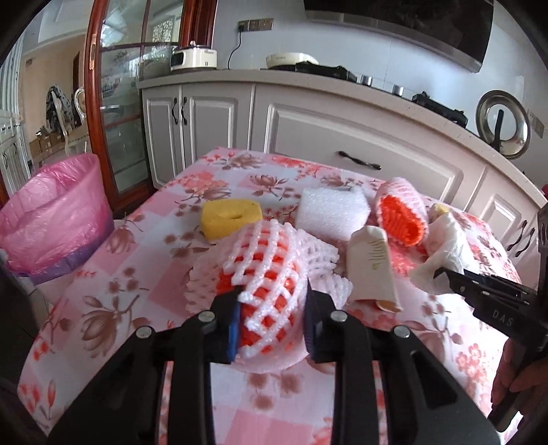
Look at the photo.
Q: How far is the table at column 137, row 274 from where the picture was taken in inches?
A: 7.2
Q: distance from camera to the point at column 271, row 234 in inches?
A: 4.5
Q: Depth estimate for the point at column 325, row 70, please. Use inches.
A: 23.6
Q: Now determine: the point at column 360, row 334 or the point at column 229, row 70, which is farther from the camera?
A: point at column 229, row 70
Q: I'm trying to tell which is farther from the camera, the point at column 411, row 83 or the point at column 319, row 233.
A: point at column 411, row 83
Q: For this image, determine the depth of the point at column 252, row 278. Use inches.
A: 3.6
